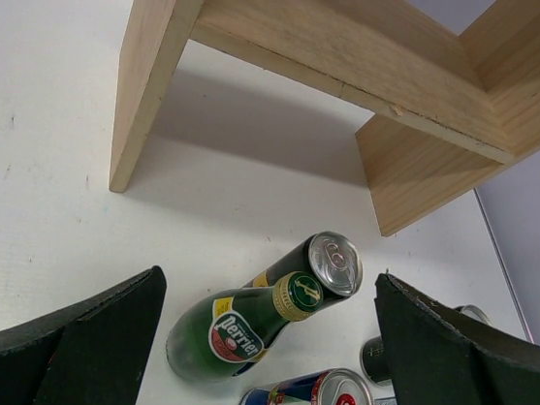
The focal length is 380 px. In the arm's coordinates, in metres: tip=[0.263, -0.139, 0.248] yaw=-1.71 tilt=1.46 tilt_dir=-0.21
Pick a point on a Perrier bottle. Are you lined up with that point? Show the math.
Perrier bottle: at (228, 331)
Spot straight below the gripper: (127, 378)
Error right in the image: about 0.036 m
Error up in the image: about 0.016 m
Image right, in the arm's axes = (cos(yaw), sin(yaw)) = (cos(-1.71), sin(-1.71)) = (-0.139, -0.990)
Image up, in the arm's axes = (-sin(yaw), cos(yaw)) = (0.990, -0.139)
Move = error right * image right + error up * image up = 0.036 * (-0.139, -0.990) + 0.016 * (0.990, -0.139) = (0.011, -0.038) m
Goal = tip + move = (0.263, -0.139) + (0.011, -0.038) = (0.274, -0.177) m
Distance to move = sqrt(0.011^2 + (-0.038)^2) = 0.040 m
Lined up (within 0.02 m)? 0.040 >= 0.02, so no
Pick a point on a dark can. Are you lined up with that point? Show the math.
Dark can: at (327, 256)
Spot straight below the gripper: (127, 378)
Error right in the image: about 0.101 m
Error up in the image: about 0.081 m
Image right, in the arm's axes = (cos(yaw), sin(yaw)) = (cos(-1.71), sin(-1.71)) = (-0.139, -0.990)
Image up, in the arm's axes = (-sin(yaw), cos(yaw)) = (0.990, -0.139)
Move = error right * image right + error up * image up = 0.101 * (-0.139, -0.990) + 0.081 * (0.990, -0.139) = (0.066, -0.111) m
Goal = tip + move = (0.263, -0.139) + (0.066, -0.111) = (0.329, -0.250) m
Distance to move = sqrt(0.066^2 + (-0.111)^2) = 0.129 m
Lined up (within 0.02 m)? 0.129 >= 0.02, so no
